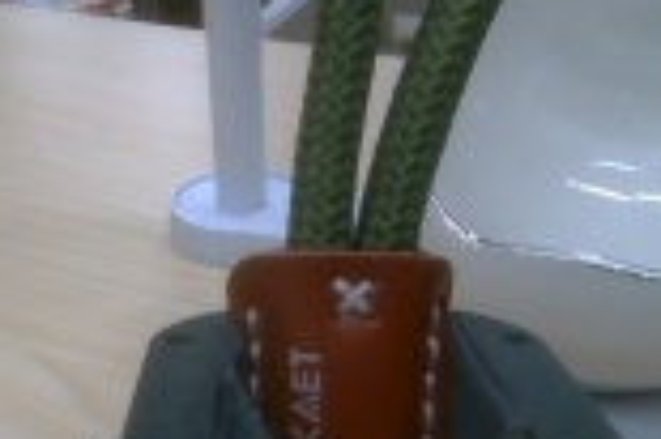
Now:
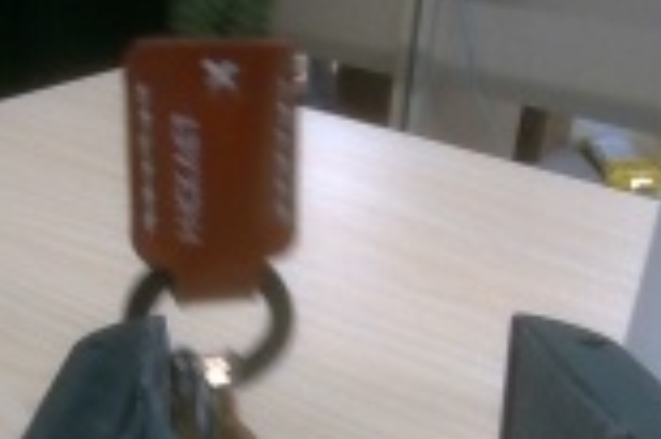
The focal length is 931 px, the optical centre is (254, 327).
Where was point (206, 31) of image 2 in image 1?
moved
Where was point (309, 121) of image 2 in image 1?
[29, 19]
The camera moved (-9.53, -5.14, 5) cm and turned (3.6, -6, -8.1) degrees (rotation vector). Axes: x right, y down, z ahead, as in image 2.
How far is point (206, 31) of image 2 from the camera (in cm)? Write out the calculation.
Match in image 1: it moved, so can't triangulate
Depth by eye ~ 12.7 cm
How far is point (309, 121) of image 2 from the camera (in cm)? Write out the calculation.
Match in image 1: (29, 19)
Lens distortion: small
Corrected for the turn = (29, 19) rotated by (-3.6, 6, 8.1) degrees = (173, 66)
Shift in x = 173 - 309 = -136 px
Pixels from centre = 173 - 254 = -81 px
Depth = (focal length * move right - pixels from centre * move ahead) / shift = (931 * (-9.53) - (-81) * 5) / (-136) = (-8872.43 - (-405)) / (-136) = -8467.43 / (-136) = 62.3 cm
